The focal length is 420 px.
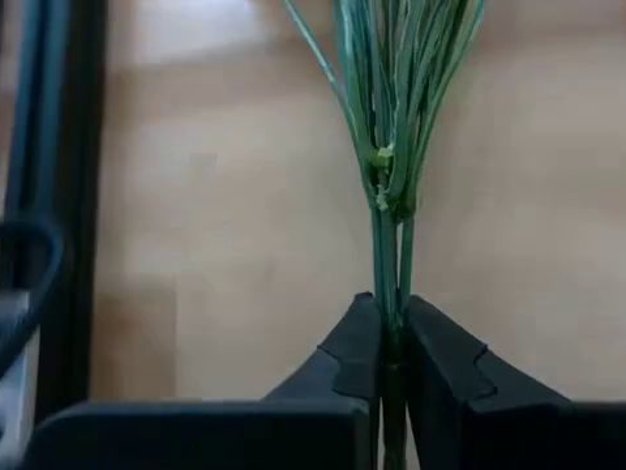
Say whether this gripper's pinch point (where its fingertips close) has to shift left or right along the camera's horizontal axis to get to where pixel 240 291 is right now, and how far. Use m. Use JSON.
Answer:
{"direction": "left", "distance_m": 0.045}

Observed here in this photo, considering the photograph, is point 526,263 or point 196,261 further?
point 196,261

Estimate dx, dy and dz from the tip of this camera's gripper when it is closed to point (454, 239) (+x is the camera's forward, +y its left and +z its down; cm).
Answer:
(2.5, -2.5, -1.9)

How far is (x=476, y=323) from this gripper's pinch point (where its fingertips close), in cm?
3.6

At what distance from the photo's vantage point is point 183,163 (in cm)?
16.4

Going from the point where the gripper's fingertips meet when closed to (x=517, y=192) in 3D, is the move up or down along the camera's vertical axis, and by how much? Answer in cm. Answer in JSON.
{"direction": "up", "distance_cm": 3.4}

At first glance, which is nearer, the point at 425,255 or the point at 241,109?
the point at 425,255

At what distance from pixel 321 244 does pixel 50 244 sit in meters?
0.090

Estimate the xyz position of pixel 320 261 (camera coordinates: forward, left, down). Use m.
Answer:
(0.143, -0.003, 0.009)

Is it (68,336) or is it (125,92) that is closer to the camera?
(68,336)

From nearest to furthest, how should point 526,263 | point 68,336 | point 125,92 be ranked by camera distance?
point 526,263 < point 68,336 < point 125,92

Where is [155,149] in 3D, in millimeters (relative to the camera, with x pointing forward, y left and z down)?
(168, 60, -33)

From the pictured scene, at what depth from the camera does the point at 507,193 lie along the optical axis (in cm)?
13.1

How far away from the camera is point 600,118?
128mm

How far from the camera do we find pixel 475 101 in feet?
0.458

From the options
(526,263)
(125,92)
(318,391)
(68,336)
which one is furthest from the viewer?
(125,92)

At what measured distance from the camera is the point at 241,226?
6.01 inches

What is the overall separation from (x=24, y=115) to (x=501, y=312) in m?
0.176

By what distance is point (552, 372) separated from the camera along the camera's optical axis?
118 millimetres

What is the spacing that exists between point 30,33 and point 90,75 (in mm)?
22

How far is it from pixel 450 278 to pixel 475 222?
2.0 cm

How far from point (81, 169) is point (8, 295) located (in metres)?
0.051

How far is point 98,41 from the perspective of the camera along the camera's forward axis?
0.182m

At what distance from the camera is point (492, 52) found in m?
0.141

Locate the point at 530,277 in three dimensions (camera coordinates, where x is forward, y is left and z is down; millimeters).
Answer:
(124, -67, 13)

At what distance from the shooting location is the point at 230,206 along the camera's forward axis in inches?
6.11

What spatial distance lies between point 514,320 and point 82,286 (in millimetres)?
147
